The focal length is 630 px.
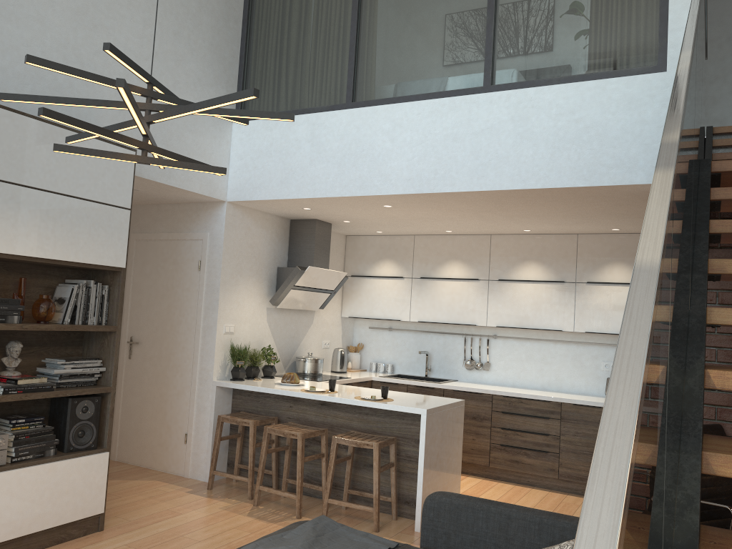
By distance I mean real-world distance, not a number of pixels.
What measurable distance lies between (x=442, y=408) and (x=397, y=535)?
96 centimetres

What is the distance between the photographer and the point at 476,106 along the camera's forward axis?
177 inches

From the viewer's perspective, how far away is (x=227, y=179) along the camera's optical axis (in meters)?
5.53

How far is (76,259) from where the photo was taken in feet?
12.6

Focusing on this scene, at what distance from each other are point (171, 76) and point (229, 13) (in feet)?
3.24

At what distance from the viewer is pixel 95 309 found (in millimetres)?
4098

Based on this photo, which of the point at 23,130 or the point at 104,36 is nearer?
the point at 23,130

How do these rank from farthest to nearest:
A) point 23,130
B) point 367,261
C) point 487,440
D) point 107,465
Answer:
point 367,261
point 487,440
point 107,465
point 23,130

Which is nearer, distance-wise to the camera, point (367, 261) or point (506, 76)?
point (506, 76)

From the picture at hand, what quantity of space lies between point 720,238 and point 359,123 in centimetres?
304

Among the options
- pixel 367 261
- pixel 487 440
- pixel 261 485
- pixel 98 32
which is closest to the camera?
pixel 98 32

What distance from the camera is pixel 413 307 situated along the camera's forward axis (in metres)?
6.86

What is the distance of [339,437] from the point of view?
459 cm

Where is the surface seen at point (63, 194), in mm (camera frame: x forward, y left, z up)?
(3770, 1796, 474)

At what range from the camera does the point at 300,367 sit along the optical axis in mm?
6313

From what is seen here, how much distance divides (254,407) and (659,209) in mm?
5029

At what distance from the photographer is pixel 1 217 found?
3.42 metres

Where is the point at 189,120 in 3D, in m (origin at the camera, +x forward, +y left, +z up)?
(5.11, 1.42, 1.24)

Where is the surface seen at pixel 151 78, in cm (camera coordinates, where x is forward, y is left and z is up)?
(235, 79, 72)

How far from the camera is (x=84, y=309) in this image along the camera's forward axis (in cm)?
403

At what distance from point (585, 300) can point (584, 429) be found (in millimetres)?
1197

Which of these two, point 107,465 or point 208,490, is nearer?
point 107,465

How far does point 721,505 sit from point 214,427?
3.82m
